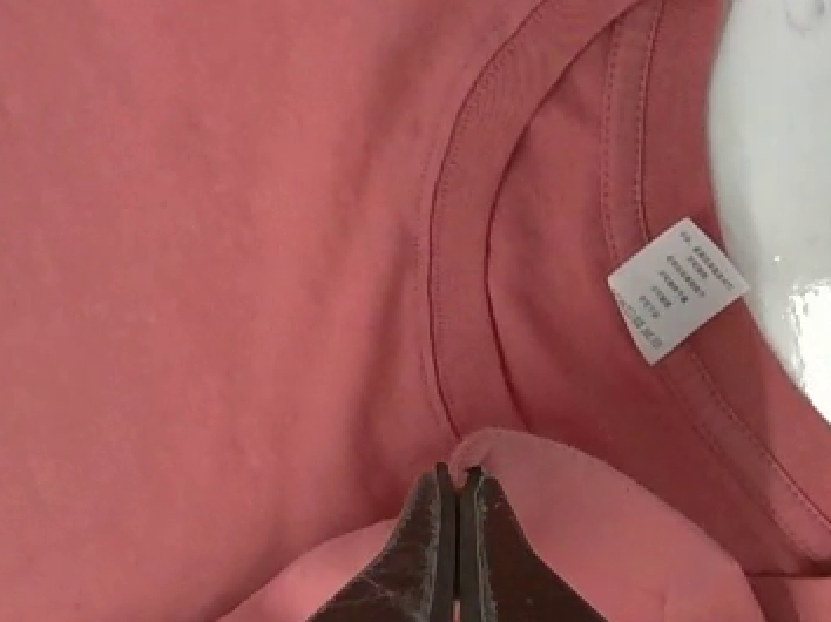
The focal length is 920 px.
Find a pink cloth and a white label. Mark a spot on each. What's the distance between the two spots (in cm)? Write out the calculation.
Pink cloth: at (198, 158), depth: about 27.8 cm
White label: at (681, 280), depth: about 24.4 cm
Difference across the image: about 14.5 cm
Depth difference = 27.8 - 24.4 = 3.4 cm
Distance = sqrt(difference across the image^2 + depth difference^2) = sqrt(14.5^2 + 3.4^2) = 14.9 cm
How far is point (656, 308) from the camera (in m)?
0.247
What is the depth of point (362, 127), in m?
0.263
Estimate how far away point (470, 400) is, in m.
0.268
